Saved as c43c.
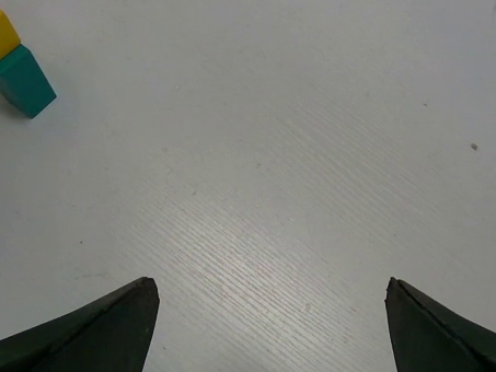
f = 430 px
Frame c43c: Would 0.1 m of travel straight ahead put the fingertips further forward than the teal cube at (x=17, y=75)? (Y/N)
N.
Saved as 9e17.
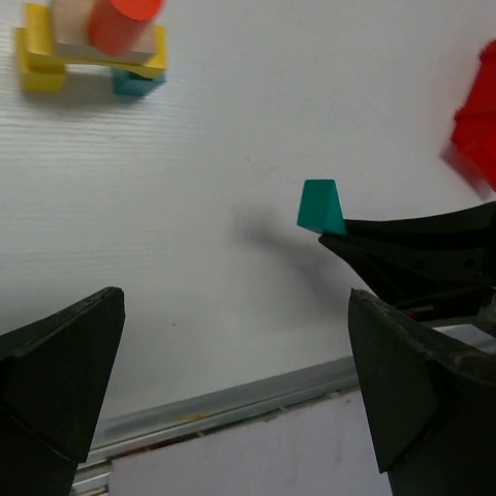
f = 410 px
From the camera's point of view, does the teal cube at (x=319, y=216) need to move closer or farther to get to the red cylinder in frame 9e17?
Closer.
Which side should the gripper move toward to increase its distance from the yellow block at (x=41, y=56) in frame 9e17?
Right.
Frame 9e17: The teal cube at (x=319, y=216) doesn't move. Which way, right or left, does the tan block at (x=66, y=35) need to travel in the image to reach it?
Right.
